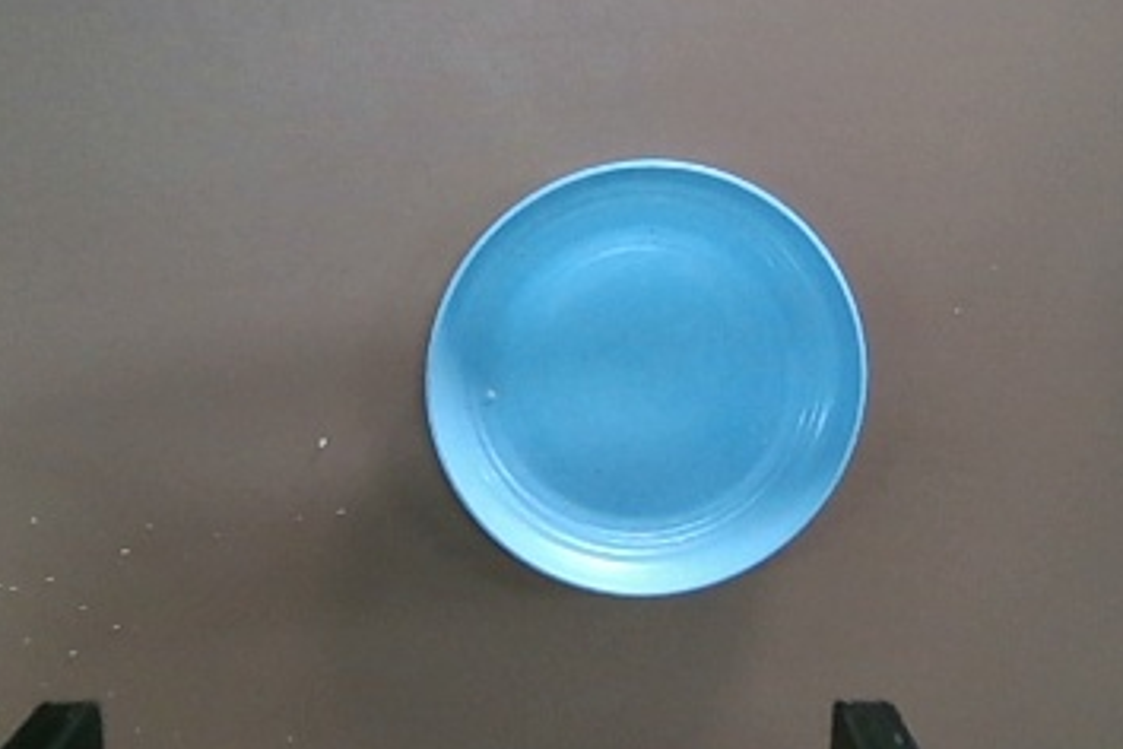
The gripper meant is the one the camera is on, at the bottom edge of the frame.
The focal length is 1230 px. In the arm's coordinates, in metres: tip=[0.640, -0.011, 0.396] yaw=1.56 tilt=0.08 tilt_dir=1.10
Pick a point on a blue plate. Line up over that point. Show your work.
Blue plate: pixel (648, 372)
Where the gripper would land: (468, 294)
Offset right in the image ≈ 0.082 m
Offset up in the image ≈ -0.041 m
Image right, in the arm's axes = (cos(yaw), sin(yaw)) = (cos(1.56), sin(1.56)) = (0.011, 1.000)
Image up, in the arm's axes = (-sin(yaw), cos(yaw)) = (-1.000, 0.011)
Move = offset right * image right + offset up * image up = 0.082 * (0.011, 1.000) + (-0.041) * (-1.000, 0.011) = (0.042, 0.082) m
New position = tip + move = (0.640, -0.011) + (0.042, 0.082) = (0.682, 0.071) m
Length of the move = sqrt(0.042^2 + 0.082^2) = 0.092 m
Lined up before moving (within 0.02 m)? 0.092 >= 0.02, so no
